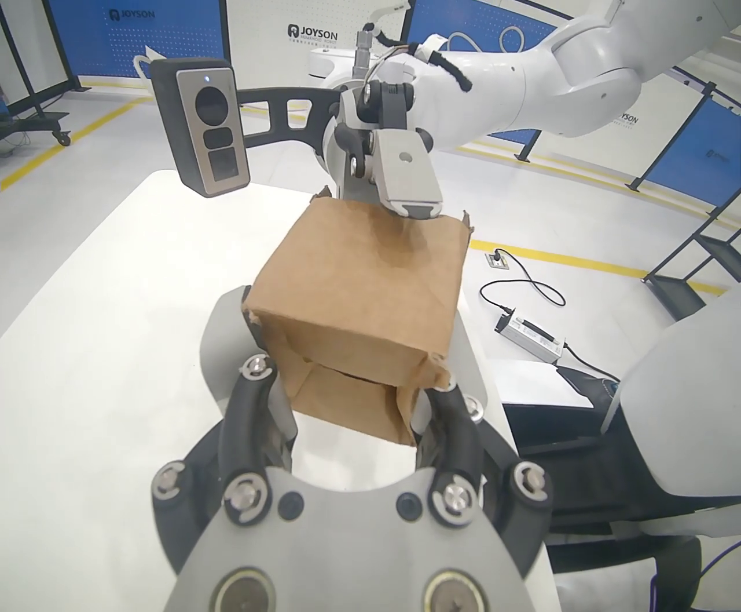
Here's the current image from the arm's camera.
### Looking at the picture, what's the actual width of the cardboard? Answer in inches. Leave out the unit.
2.9

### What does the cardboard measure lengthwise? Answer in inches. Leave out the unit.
4.3

